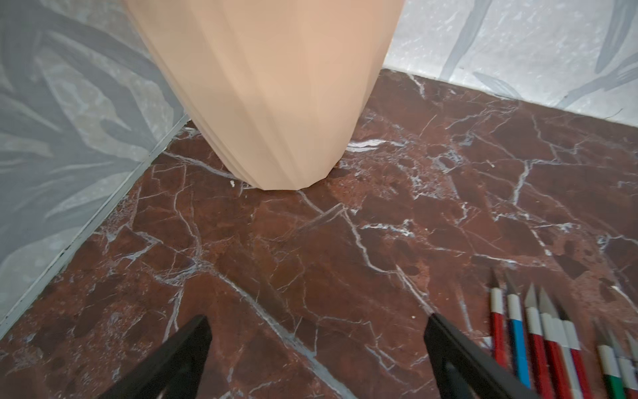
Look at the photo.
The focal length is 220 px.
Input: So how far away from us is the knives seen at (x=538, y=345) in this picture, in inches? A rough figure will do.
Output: Looks like 7 inches.
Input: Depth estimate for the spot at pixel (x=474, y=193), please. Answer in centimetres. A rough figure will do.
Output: Roughly 26 centimetres from the viewpoint.
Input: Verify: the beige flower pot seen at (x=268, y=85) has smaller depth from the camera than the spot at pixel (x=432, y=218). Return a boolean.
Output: True
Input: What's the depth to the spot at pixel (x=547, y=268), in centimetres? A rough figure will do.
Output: I'd say 22 centimetres.
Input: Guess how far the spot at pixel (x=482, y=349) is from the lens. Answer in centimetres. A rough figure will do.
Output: 18 centimetres.
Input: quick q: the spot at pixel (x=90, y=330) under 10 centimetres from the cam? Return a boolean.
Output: False
